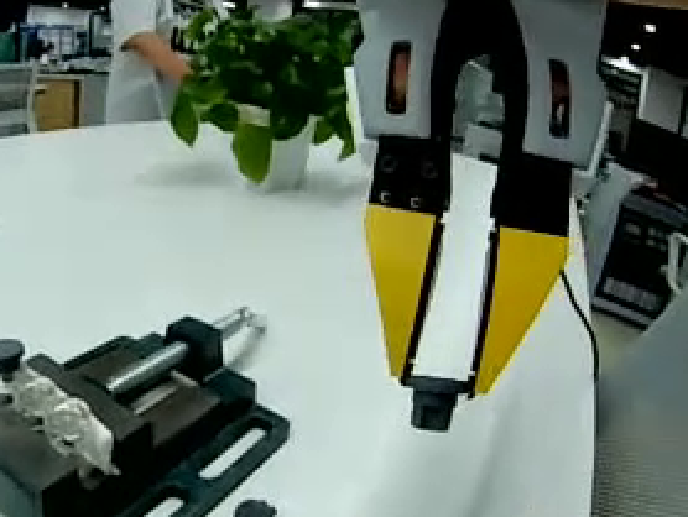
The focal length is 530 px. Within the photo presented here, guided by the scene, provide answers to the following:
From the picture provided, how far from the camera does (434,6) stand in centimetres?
15.6

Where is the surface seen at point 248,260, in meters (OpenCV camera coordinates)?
(-0.095, 0.002, 0.517)

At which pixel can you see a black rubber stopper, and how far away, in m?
[439, 401], 0.140 m

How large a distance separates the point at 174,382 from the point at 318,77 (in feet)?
1.917

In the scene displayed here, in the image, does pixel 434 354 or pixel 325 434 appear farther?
pixel 325 434

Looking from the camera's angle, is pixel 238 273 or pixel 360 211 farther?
pixel 360 211

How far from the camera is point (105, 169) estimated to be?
0.807m

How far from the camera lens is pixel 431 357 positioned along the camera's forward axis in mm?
144

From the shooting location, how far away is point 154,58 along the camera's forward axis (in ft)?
4.906

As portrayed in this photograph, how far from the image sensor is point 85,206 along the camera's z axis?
23.53 inches

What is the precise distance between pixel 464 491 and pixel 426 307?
0.563 ft

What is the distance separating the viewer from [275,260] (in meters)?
0.537

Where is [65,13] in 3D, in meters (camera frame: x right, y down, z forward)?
(-3.033, -3.010, 5.051)

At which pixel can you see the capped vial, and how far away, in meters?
(3, 354), 0.186 meters

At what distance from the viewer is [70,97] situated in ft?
14.395

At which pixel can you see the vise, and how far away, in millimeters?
(134, 461), 197 millimeters

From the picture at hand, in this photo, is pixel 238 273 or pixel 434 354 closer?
pixel 434 354

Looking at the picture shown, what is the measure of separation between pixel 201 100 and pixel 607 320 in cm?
261.5

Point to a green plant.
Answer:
[263,85]

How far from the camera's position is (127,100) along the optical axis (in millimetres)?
1634

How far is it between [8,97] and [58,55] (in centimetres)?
278.6
